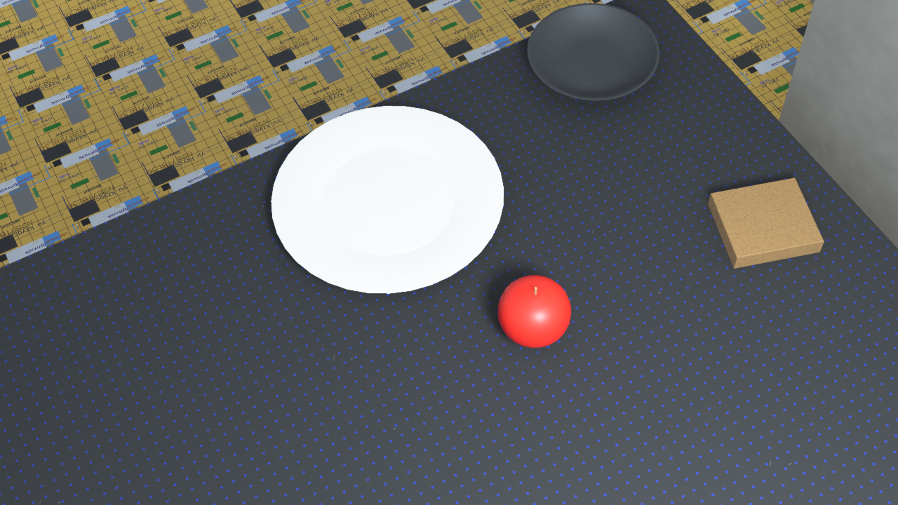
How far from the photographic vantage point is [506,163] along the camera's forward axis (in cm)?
139.2

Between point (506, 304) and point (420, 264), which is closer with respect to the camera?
point (506, 304)

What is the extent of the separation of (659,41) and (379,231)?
427 millimetres

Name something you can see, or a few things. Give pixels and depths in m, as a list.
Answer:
- bowl (593, 52): 1.476 m

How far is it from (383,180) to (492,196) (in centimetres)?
12.6

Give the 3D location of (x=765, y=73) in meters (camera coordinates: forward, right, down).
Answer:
(2.525, 0.646, -0.365)

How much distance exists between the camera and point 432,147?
1397 millimetres

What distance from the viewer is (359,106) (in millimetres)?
2506

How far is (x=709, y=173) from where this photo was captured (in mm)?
1375

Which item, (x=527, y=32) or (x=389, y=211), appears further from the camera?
(x=527, y=32)

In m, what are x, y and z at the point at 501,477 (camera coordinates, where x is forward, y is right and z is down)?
(1.181, 0.050, 0.215)

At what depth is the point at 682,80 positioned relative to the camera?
1.453 m

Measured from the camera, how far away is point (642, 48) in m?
1.463

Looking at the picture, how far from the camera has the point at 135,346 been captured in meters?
1.273

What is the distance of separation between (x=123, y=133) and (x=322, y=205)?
125.0 cm

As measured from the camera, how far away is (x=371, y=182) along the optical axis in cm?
137.7

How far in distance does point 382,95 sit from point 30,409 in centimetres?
140.1

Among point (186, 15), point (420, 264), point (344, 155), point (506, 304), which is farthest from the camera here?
point (186, 15)
